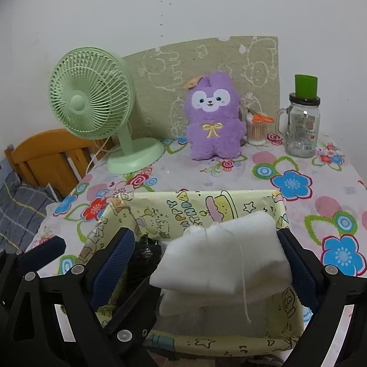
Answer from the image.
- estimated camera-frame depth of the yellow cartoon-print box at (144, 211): 22.7 centimeters
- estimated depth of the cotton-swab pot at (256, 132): 45.5 centimeters
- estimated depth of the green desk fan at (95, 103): 30.6 centimeters
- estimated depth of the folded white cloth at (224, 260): 9.3 centimeters
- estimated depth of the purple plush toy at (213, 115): 40.8 centimeters
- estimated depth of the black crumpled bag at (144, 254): 21.0 centimeters
